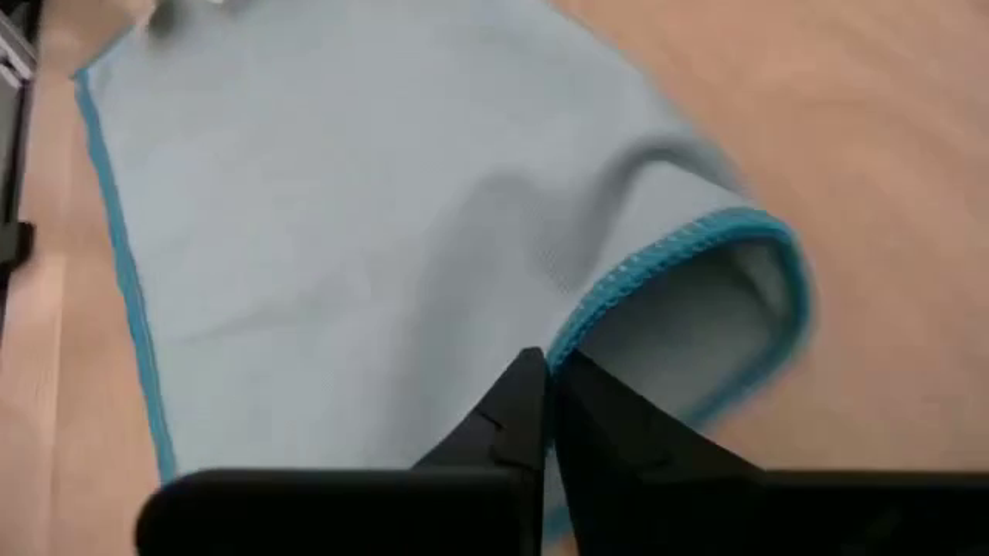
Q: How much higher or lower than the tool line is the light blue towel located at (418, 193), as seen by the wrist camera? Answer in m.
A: 0.024 m up
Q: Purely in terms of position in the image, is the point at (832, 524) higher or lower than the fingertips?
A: lower
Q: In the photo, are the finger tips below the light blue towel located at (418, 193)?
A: yes
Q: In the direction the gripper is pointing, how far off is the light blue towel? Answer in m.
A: approximately 0.073 m
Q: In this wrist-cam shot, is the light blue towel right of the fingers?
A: no
